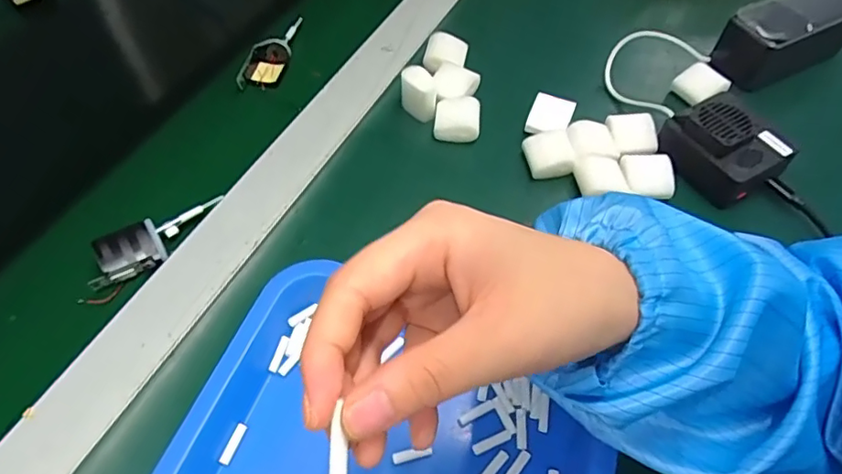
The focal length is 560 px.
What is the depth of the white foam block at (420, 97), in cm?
47.3
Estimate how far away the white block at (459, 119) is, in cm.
46.6
